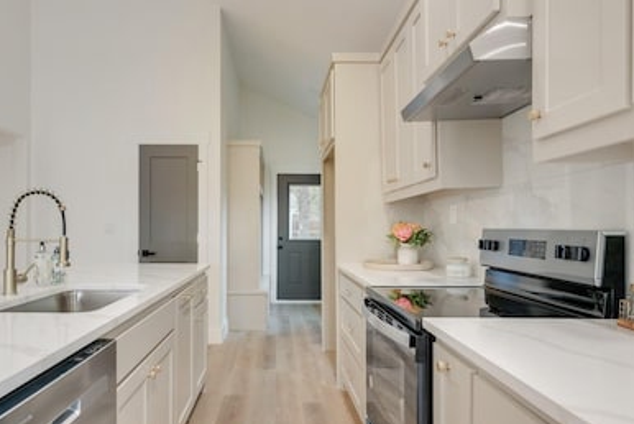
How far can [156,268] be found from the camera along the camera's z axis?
263 cm

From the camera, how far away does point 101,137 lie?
423cm

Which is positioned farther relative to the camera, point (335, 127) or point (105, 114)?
point (105, 114)

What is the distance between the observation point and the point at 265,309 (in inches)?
192

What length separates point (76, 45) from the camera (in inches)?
167

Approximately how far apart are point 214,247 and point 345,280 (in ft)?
6.44

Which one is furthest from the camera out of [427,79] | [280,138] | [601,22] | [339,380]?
[280,138]

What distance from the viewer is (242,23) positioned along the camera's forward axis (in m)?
4.70

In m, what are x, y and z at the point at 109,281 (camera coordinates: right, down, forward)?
(-0.99, 0.33, 1.95)

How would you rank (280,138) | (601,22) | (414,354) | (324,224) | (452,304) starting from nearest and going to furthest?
(601,22), (414,354), (452,304), (324,224), (280,138)

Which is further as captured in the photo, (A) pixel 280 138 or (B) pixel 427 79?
(A) pixel 280 138

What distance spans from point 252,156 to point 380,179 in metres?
2.49

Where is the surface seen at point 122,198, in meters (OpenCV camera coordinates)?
(-2.01, -0.14, 4.25)

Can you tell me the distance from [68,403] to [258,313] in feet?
13.4

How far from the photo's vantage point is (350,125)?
3.11m

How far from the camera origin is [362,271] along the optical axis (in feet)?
8.39

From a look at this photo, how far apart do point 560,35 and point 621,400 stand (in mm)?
834

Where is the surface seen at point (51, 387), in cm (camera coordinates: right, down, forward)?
(-53, 35, 80)

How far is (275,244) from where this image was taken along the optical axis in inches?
270

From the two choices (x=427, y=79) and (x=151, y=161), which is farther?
(x=151, y=161)

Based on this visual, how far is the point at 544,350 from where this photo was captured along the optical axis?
955mm

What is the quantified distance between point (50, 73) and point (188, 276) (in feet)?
10.9

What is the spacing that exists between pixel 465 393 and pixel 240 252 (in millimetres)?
4242
